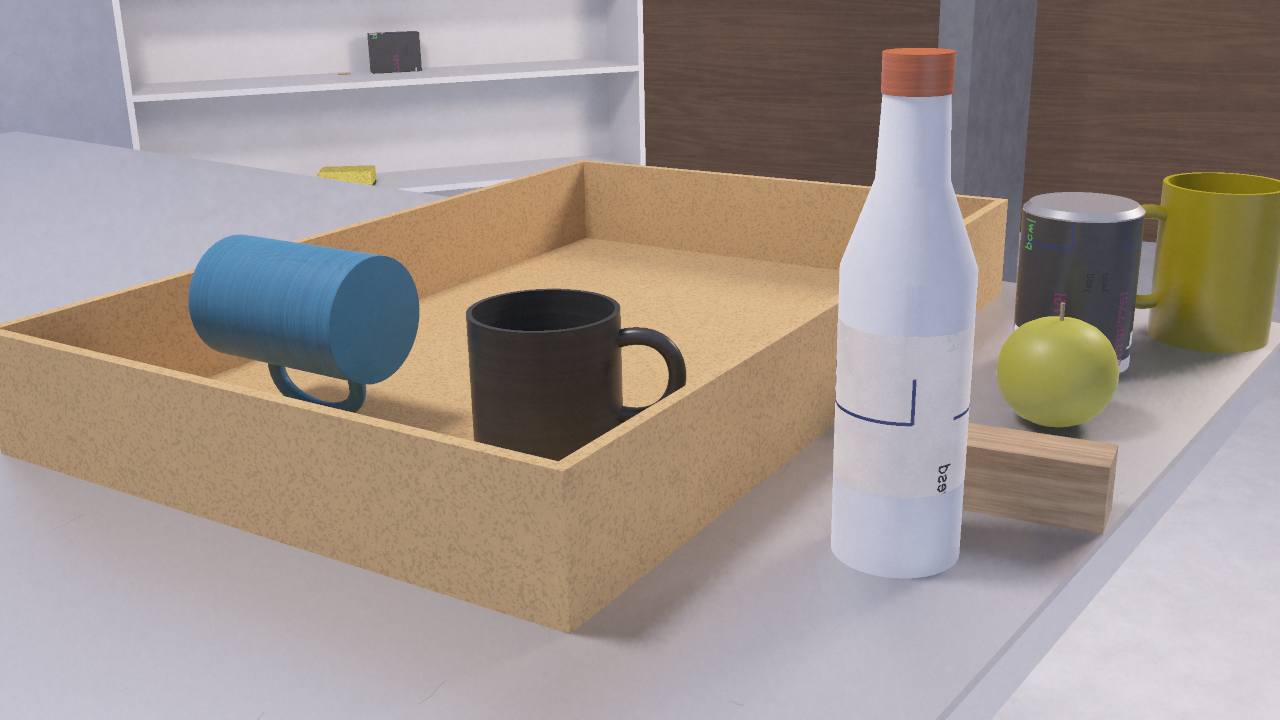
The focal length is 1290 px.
Looking at this photo, what's the depth of the can located at (1081,263)?
1) 142.6 cm 2) 79.9 cm 3) 254.4 cm 4) 454.0 cm

2)

Could you estimate how far the block located at (1039,477) is from the camera?
1) 39.6 cm 2) 63.1 cm 3) 100.3 cm

2)

how far away is the bottle located at (905,339) from the camera in this shot
1) 55.1 cm 2) 77.7 cm

1)

